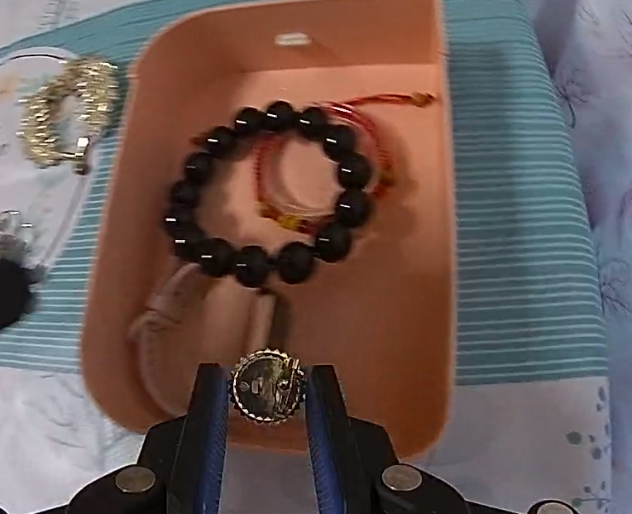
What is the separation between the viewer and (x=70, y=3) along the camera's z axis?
30.3 cm

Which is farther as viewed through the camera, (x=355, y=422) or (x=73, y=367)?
(x=73, y=367)

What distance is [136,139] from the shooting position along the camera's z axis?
0.656 feet

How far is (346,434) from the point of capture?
3.68 inches

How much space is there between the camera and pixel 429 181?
0.211m

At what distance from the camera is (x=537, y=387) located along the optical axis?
0.588ft

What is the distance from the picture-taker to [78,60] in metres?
0.280

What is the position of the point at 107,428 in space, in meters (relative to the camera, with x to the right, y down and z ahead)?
(-0.091, 0.077, 0.203)

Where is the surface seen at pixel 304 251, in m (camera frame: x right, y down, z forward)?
(-0.004, -0.002, 0.179)

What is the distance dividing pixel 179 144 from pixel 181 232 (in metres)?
0.057

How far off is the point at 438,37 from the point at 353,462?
168 mm

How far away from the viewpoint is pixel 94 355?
0.171 meters

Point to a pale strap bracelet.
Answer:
[159,329]

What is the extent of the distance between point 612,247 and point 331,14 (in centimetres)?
29.4

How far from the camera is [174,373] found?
7.90 inches

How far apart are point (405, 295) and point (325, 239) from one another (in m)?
0.043

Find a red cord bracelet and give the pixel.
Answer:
(308, 180)

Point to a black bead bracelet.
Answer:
[270,196]

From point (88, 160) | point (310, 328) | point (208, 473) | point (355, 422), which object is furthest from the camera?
point (88, 160)

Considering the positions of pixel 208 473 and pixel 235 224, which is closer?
pixel 208 473

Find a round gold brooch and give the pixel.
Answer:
[268, 391]
